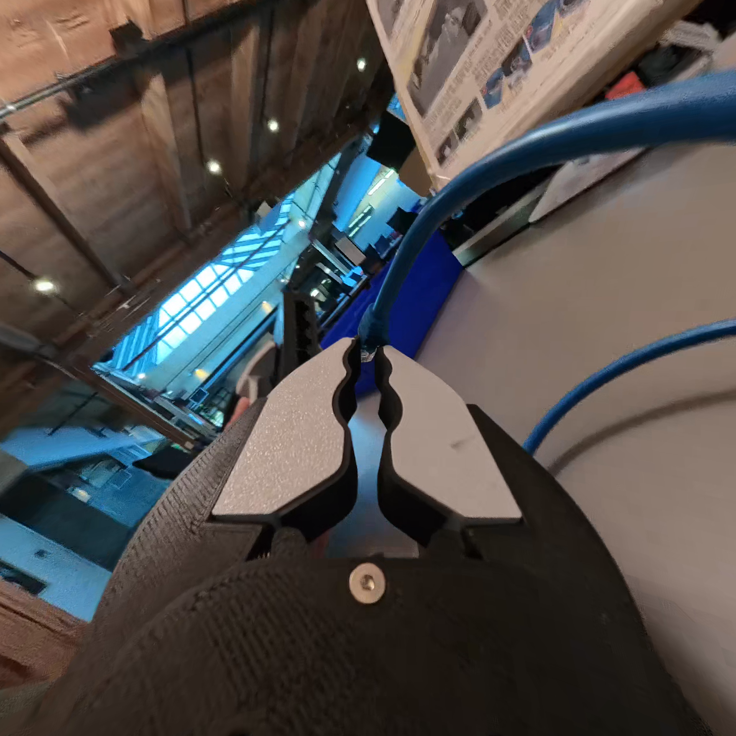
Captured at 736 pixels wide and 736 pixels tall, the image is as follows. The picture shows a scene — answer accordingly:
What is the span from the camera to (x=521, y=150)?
0.06 metres

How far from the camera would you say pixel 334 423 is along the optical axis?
0.282 feet

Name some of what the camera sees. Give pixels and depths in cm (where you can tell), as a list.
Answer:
- table (597,298): 21.4 cm
- blue ethernet cord (518,155)
- printed box (470,71): 34.8 cm

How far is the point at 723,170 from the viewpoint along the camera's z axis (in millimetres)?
202

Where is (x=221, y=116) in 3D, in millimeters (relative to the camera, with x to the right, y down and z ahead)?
(-1906, -3271, 4014)

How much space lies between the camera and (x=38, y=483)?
418.0cm

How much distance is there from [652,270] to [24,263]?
16.019ft

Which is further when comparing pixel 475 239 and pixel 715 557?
pixel 475 239

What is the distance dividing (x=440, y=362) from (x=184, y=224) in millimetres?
5466

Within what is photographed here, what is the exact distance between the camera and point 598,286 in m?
0.22

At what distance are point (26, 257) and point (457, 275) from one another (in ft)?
15.06

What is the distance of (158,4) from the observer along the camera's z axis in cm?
255.0

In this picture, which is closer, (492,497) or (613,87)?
(492,497)

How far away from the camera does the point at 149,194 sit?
12.949 feet

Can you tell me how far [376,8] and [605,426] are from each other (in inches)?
23.76

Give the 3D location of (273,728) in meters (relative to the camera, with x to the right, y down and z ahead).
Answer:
(-0.011, 0.043, 0.037)

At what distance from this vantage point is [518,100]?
315mm

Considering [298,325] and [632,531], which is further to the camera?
[298,325]
